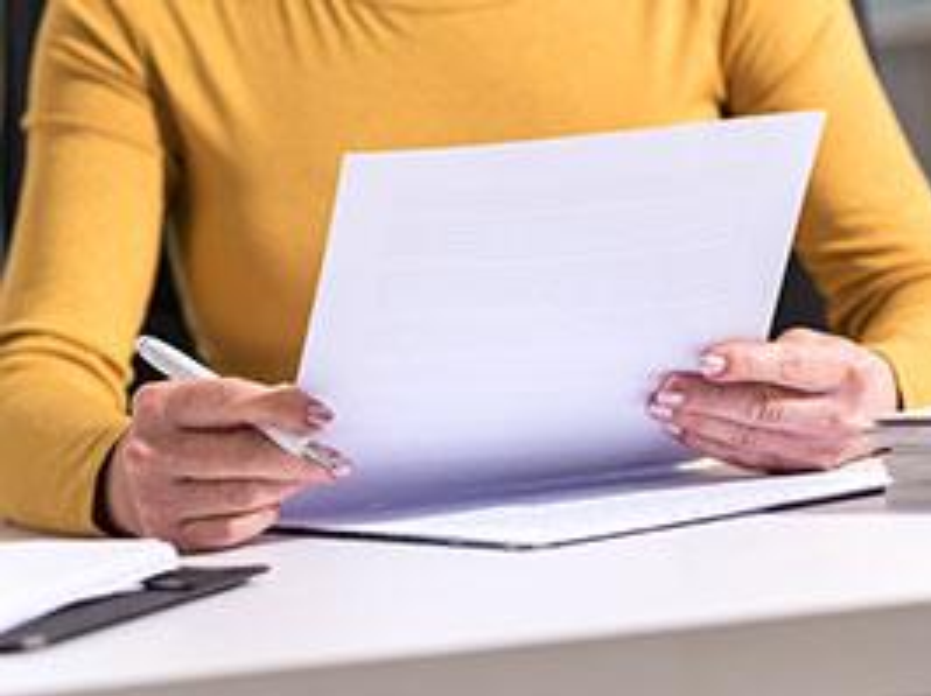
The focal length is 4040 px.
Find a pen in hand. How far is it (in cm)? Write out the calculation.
Pixel: (194, 372)
Opposite edges: (138, 341), (344, 473)
Size in pixels = √((344 - 138)² + (473 - 341)²) = 245 px
Physical size ≈ 11.0 cm
Depth = focal length · physical size / size in pixels = 4040 · 11.0 / 245 = 181.4 cm
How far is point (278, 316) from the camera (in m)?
2.332
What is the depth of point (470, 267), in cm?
174.9
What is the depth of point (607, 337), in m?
1.819
